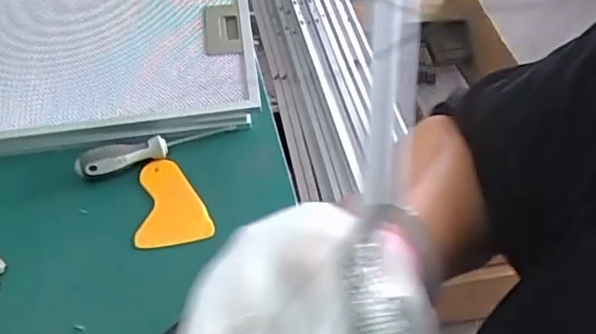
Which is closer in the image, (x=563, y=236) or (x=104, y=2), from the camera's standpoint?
(x=563, y=236)

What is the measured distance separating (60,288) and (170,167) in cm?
15.1

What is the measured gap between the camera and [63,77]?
827 mm

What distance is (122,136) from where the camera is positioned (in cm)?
62.5

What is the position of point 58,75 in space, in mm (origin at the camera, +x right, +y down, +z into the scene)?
(-321, -122, 824)

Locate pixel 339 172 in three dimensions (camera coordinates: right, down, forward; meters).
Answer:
(0.059, 0.007, 0.878)

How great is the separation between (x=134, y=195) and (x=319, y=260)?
43.7 cm

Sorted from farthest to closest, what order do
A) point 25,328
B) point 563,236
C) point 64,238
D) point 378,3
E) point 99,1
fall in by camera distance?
point 378,3 → point 99,1 → point 64,238 → point 25,328 → point 563,236

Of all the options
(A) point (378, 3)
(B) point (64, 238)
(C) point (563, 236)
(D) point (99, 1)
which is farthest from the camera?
(A) point (378, 3)

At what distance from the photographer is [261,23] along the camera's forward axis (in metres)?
1.005

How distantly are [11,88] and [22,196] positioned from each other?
0.263 metres

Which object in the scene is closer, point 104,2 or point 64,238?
point 64,238

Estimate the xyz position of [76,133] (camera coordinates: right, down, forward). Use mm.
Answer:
(-224, -33, 622)

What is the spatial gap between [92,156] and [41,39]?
0.300 m

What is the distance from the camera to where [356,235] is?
194mm

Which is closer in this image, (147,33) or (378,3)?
(147,33)

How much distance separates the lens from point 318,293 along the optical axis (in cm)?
18.4

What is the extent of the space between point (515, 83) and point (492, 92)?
0.069 ft

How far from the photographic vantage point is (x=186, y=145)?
0.626 m

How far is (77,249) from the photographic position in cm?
56.0

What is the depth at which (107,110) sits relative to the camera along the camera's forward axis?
0.872m

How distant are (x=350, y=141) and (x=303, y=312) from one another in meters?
0.790

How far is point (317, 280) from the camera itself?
0.185 m
